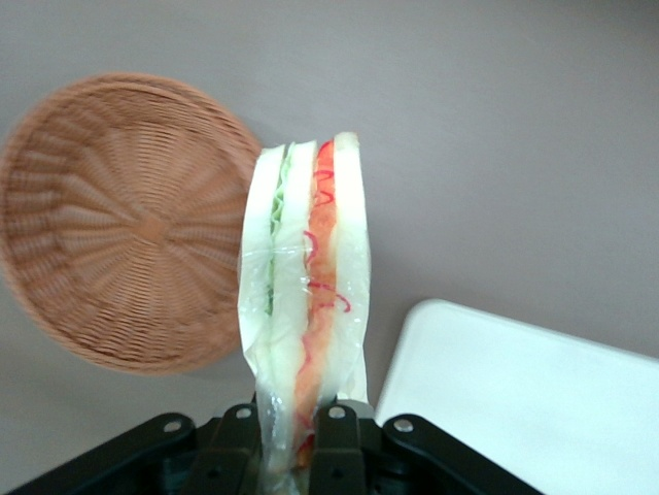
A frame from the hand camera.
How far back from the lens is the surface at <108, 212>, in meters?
0.420 m
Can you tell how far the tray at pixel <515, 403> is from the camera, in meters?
0.463 m
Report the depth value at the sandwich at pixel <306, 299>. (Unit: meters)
0.141 m
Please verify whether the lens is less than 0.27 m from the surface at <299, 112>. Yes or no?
no
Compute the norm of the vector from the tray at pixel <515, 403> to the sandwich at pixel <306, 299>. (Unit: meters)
0.423 m
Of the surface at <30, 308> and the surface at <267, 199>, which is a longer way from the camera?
the surface at <30, 308>
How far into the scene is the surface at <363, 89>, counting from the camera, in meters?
0.407 m
